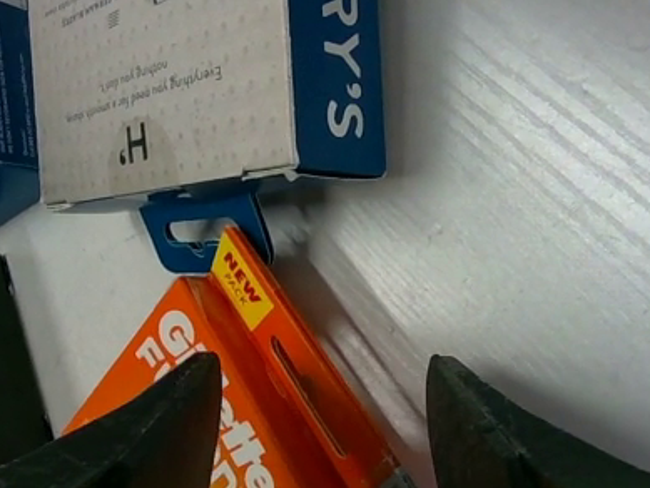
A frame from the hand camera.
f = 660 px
far object pixel (243, 126) vs pixel (223, 211): Pixel (223, 211)
pixel (34, 139) distance to camera: 9.7 inches
pixel (124, 480) range from camera: 3.2 inches
